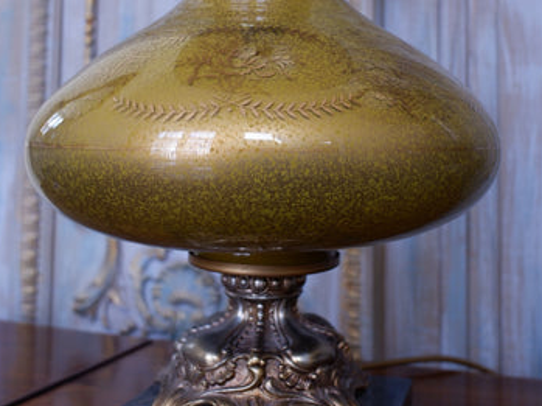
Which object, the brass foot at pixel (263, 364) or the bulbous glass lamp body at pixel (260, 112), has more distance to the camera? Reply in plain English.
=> Looks like the brass foot.
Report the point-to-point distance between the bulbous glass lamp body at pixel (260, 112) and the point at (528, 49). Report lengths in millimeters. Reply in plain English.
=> Roughly 497 millimeters in a straight line.
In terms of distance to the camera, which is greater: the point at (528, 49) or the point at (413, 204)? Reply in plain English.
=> The point at (528, 49) is deeper.
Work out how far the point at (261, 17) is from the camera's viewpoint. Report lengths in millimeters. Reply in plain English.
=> Maybe 668 millimeters.
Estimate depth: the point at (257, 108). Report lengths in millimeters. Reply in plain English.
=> About 598 millimeters from the camera.
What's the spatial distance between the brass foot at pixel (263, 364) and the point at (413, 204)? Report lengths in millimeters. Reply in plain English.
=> I get 169 millimeters.
